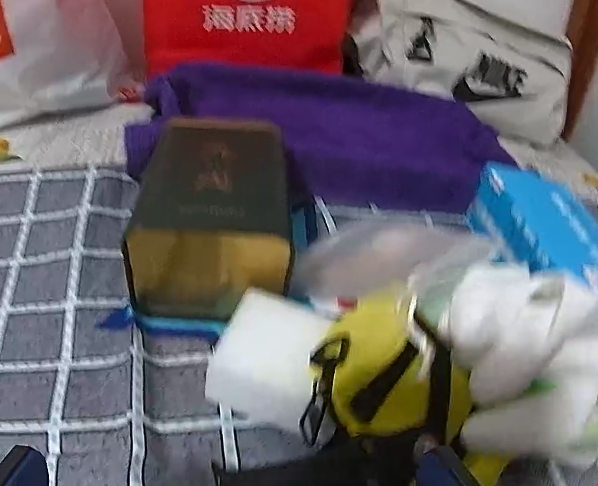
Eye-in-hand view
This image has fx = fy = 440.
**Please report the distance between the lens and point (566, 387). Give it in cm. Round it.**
About 16 cm

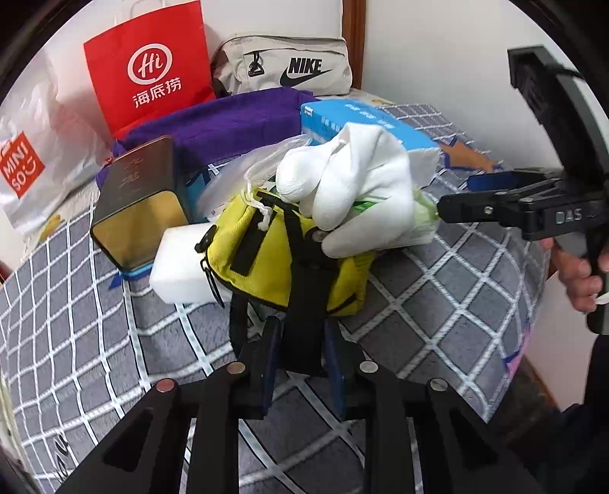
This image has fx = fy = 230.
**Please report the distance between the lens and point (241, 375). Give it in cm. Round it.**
About 7 cm

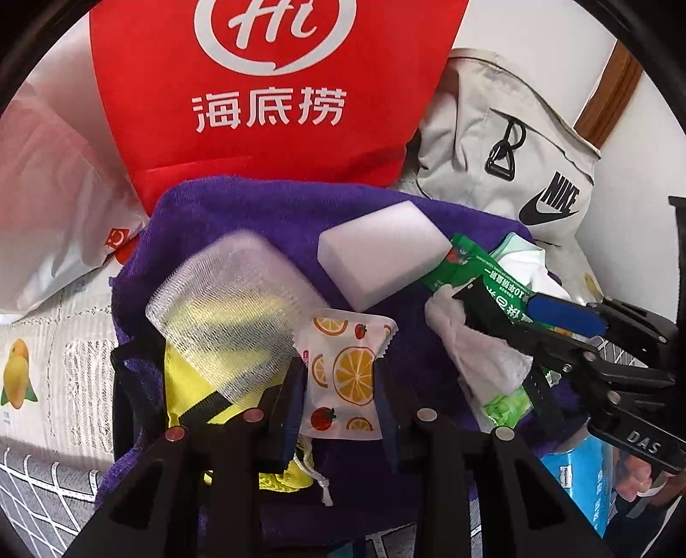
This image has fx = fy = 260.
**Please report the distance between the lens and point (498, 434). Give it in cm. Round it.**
About 6 cm

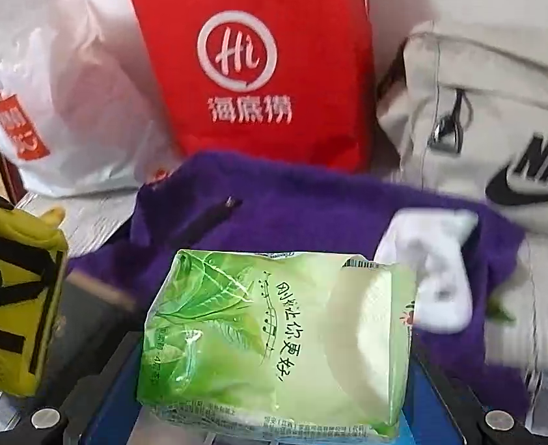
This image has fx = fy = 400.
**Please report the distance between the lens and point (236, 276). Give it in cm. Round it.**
About 12 cm

